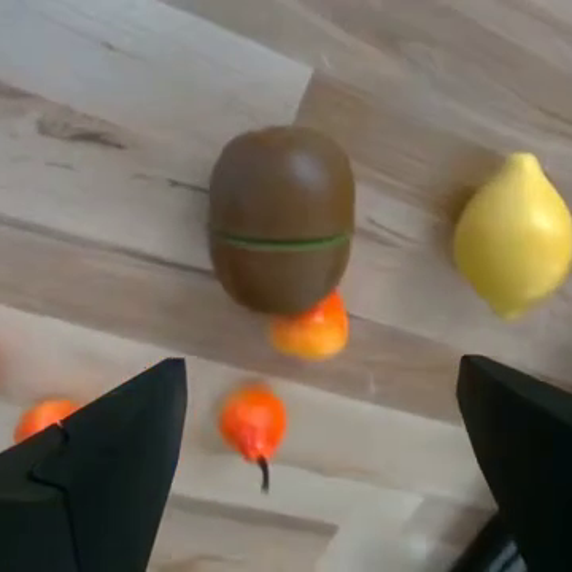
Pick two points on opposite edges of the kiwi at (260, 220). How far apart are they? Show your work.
Real size ≈ 5.0 cm
Edges: (208, 220), (355, 220)
Size in the image = 355 - 208 = 147 px
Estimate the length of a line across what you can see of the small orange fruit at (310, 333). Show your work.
Real size ≈ 3.1 cm
Edges: (278, 349), (347, 316)
Size in the image = sqrt((347 - 278)^2 + (349 - 316)^2) = 76 px
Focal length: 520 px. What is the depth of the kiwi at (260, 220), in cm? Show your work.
Distance from the camera = focal length * real size / size in the image = 520 * 5.0 / 147 = 17.7 cm
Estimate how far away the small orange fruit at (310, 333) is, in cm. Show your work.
Distance from the camera = focal length * real size / size in the image = 520 * 3.1 / 76 = 21.2 cm
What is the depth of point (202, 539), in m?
0.295
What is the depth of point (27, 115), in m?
0.182
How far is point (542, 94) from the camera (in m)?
0.199
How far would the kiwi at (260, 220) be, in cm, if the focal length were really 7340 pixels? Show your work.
Distance from the camera = focal length * real size / size in the image = 7340 * 5.0 / 147 = 249.7 cm
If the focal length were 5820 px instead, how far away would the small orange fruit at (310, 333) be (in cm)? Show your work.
Distance from the camera = focal length * real size / size in the image = 5820 * 3.1 / 76 = 237.4 cm
